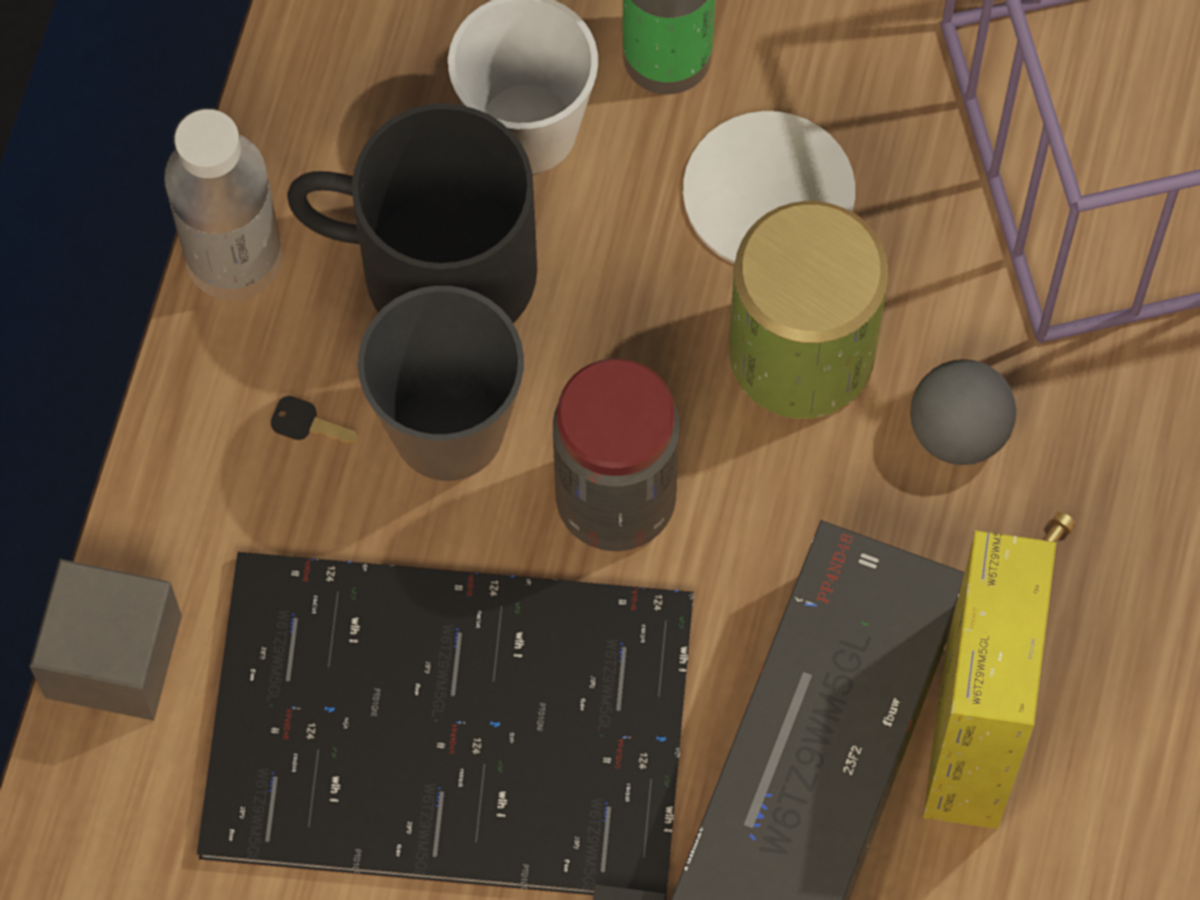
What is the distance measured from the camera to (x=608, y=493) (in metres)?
1.86

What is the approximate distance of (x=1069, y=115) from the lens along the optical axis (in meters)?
2.02

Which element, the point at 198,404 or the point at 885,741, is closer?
the point at 885,741

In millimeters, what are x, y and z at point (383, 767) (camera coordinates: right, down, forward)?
(-105, 153, 1893)

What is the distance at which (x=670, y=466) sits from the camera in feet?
6.12

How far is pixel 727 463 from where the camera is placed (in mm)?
1958

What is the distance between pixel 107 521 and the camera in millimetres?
1949

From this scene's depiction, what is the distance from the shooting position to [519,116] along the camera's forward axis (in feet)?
6.63

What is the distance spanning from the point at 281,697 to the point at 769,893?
0.27 m

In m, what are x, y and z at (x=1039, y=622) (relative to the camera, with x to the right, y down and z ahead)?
(0.195, 0.077, 1.742)

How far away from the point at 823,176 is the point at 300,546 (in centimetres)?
33.0

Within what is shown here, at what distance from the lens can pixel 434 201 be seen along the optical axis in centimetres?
200.5

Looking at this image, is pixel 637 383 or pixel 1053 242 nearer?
pixel 637 383

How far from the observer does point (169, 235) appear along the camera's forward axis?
8.869 ft

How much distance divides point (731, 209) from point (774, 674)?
27.8 centimetres

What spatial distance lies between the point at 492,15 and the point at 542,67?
0.180ft

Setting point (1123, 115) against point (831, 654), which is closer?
point (831, 654)
